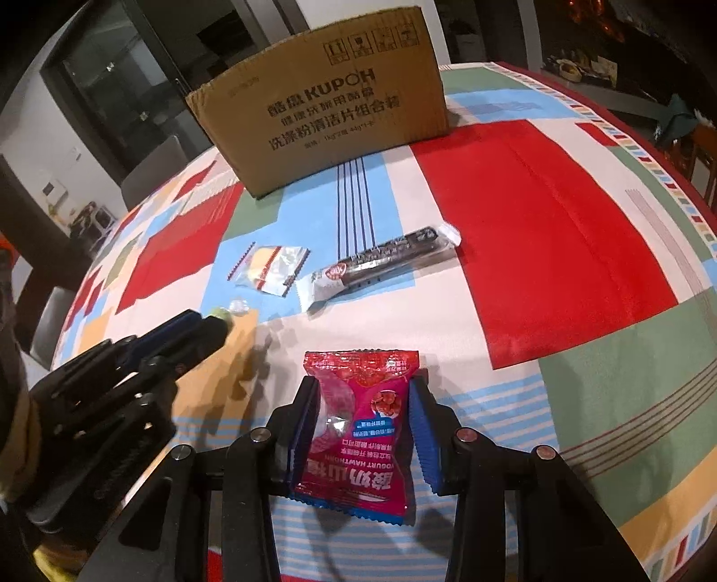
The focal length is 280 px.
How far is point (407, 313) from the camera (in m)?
0.16
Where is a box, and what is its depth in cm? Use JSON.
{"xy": [347, 89], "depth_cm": 19.2}
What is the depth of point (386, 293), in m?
0.17
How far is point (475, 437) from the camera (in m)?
0.08
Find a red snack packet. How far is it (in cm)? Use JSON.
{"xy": [352, 473], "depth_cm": 10.1}
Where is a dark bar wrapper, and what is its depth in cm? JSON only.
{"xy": [426, 241], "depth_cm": 15.7}
